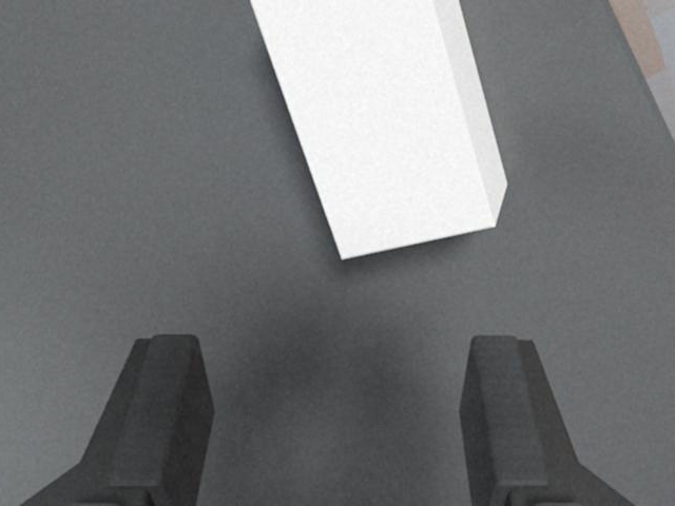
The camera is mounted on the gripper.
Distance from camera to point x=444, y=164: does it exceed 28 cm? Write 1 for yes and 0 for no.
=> 0
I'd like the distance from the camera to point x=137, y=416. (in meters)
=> About 0.098 m.
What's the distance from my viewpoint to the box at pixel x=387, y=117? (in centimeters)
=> About 16.6 cm.
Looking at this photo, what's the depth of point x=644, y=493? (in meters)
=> About 0.229 m.
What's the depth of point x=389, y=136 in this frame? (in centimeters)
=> About 16.7 cm.
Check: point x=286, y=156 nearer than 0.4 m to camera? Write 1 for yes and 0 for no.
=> 1
